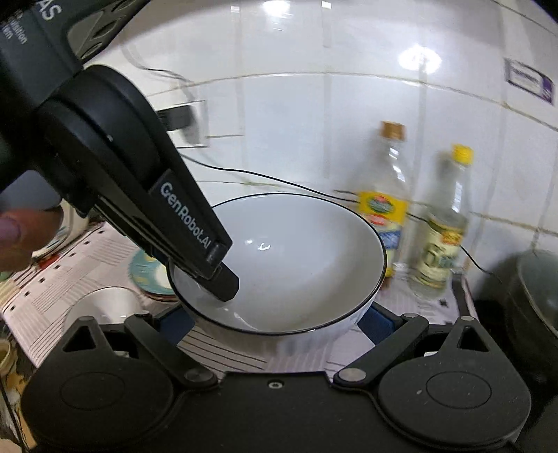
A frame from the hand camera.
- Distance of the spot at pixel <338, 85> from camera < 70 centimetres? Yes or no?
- yes
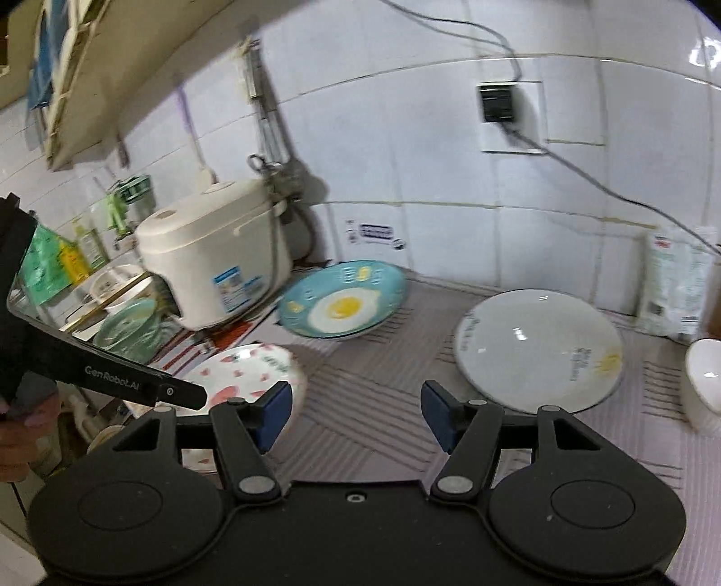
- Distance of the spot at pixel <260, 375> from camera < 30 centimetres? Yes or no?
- no
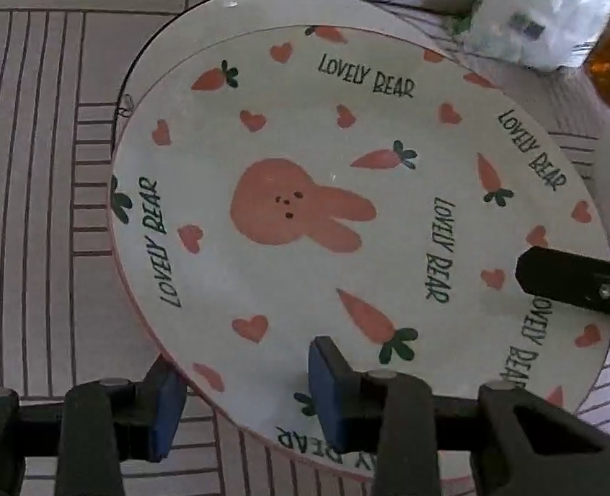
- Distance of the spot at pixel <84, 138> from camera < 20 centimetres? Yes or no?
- no
